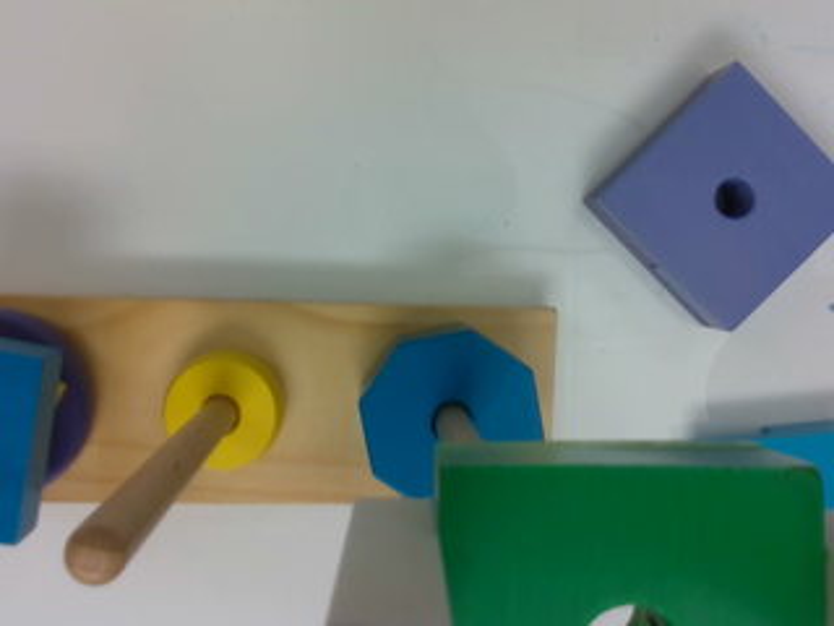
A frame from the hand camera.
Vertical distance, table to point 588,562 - 25.4 cm.
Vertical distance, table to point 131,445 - 2.0 cm.
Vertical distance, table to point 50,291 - 0.0 cm.
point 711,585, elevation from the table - 25.6 cm.
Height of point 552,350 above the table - 1.7 cm.
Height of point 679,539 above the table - 25.5 cm.
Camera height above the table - 35.5 cm.
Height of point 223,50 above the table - 0.0 cm.
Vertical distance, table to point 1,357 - 7.9 cm.
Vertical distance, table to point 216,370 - 3.8 cm.
